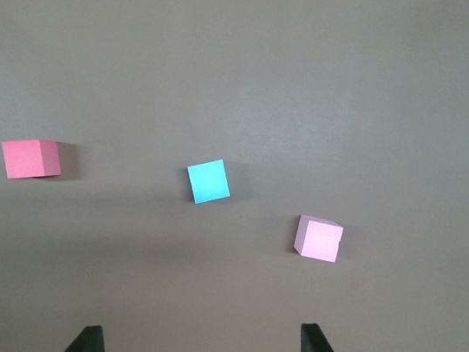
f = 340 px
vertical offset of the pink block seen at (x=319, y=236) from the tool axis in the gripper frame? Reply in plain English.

Go 3 centimeters down.

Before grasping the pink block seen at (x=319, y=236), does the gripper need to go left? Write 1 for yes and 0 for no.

0

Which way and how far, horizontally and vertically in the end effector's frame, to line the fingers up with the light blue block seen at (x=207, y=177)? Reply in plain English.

Go 1 centimeter left and 6 centimeters up.

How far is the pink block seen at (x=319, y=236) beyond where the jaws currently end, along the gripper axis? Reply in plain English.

Approximately 39 centimeters.

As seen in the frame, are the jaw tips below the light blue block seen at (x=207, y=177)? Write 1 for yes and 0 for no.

1.

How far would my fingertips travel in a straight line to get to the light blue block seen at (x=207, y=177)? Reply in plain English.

That's about 39 centimeters.

